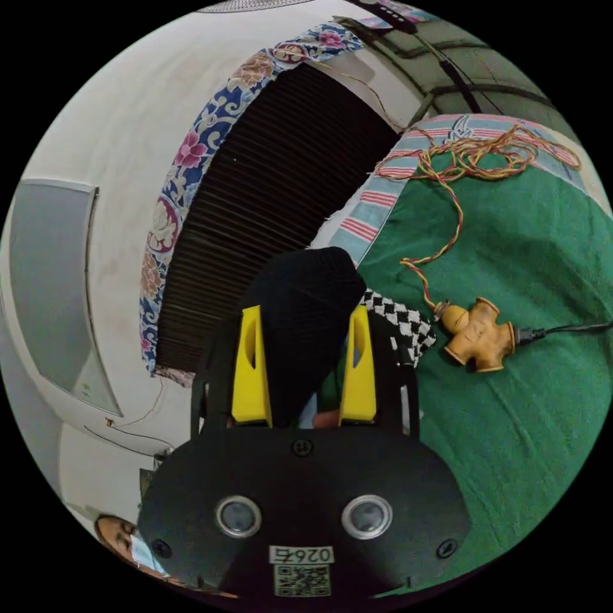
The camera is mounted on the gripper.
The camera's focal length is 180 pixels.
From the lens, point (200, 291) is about 57 centimeters away.
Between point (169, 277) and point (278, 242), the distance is 40 centimeters.
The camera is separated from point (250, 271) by 60 centimeters.
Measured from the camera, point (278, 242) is 57 centimeters away.
